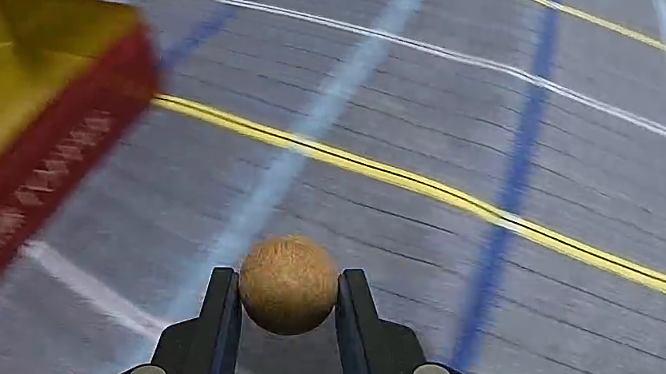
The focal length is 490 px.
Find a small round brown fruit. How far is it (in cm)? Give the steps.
Position in the image: (289, 285)
Edge pixels: (238, 285), (338, 285)
Apparent size = 338 - 238 = 100 px
Physical size ≈ 2.3 cm
Distance from the camera = focal length × physical size / apparent size = 490 × 2.3 / 100 = 11.3 cm
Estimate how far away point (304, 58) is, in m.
0.284
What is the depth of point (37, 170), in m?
0.200
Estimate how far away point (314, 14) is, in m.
0.320
